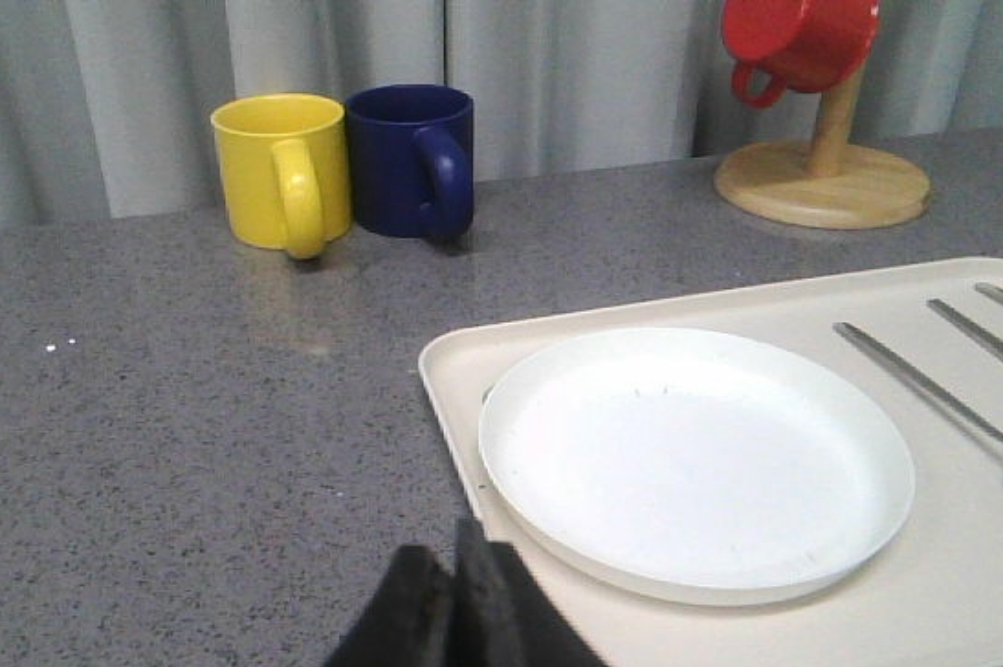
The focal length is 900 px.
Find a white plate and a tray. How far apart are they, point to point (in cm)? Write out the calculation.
White plate: pixel (692, 466), depth ≈ 40.7 cm
Tray: pixel (936, 614), depth ≈ 33.7 cm
Offset across the image ≈ 8.7 cm
Depth offset = 40.7 - 33.7 = 7.0 cm
Total distance = sqrt(offset across the image^2 + depth offset^2) = sqrt(8.7^2 + 7.0^2) = 11.2 cm
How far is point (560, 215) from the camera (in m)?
0.65
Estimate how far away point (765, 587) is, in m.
0.33
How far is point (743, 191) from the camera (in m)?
0.65
